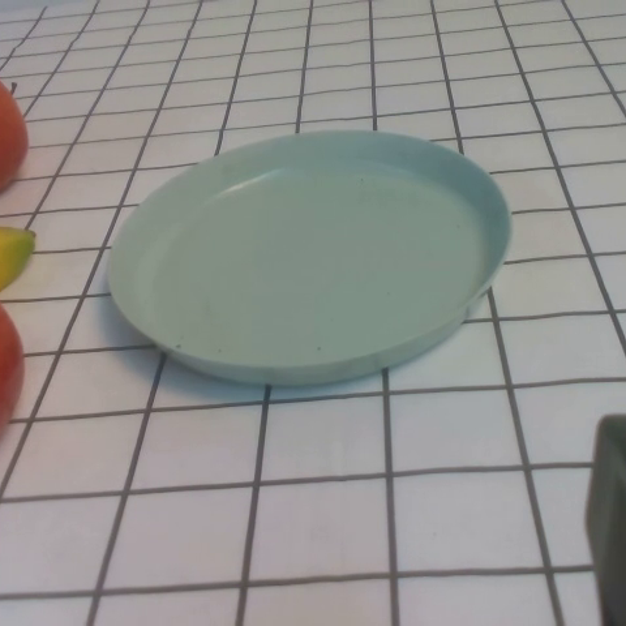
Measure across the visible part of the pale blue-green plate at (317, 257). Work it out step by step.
Physical size ≈ 18.3 cm
Edge pixels: (112, 295), (510, 222)
Size in pixels = √((510 - 112)² + (295 - 222)²) = 405 px
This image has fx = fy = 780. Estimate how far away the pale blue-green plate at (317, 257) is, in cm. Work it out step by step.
Distance = focal length · physical size / size in pixels = 780 · 18.3 / 405 = 35.2 cm
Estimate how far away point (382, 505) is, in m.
0.272
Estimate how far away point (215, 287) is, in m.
0.368
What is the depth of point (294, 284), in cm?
36.5
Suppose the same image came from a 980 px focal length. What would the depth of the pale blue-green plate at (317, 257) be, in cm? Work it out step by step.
Distance = focal length · physical size / size in pixels = 980 · 18.3 / 405 = 44.3 cm
